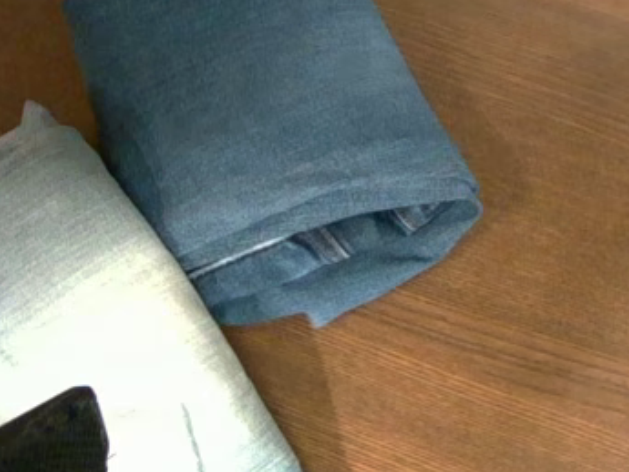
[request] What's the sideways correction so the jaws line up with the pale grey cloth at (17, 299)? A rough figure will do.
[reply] Left: 19 cm
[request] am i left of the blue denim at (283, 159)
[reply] No
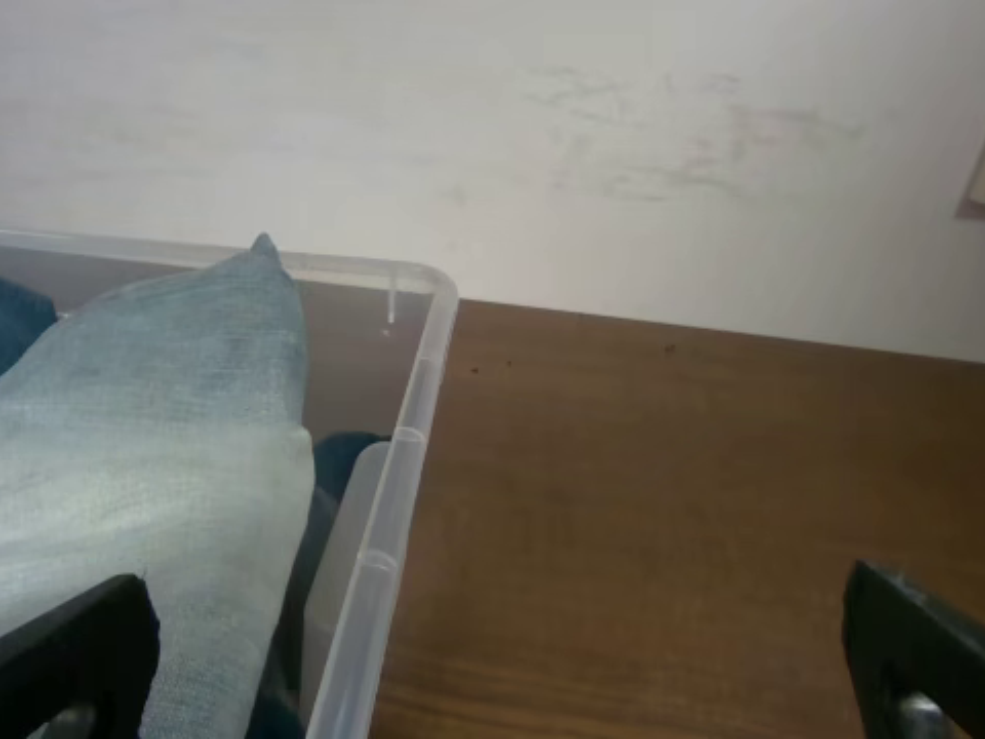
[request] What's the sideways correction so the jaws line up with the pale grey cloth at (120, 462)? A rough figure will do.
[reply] Left: 11 cm
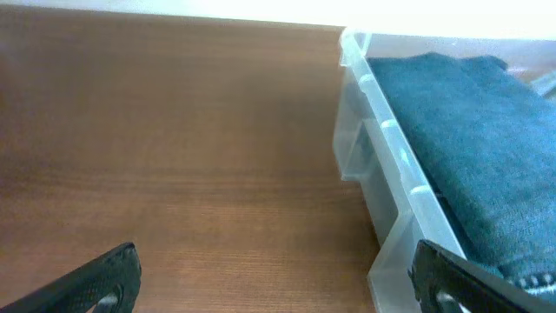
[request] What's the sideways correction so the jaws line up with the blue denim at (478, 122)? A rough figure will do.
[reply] Right: 15 cm
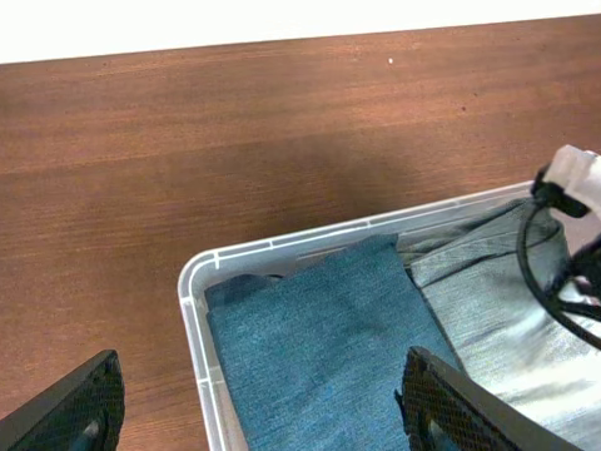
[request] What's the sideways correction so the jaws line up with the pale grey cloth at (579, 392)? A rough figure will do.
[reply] Right: 26 cm
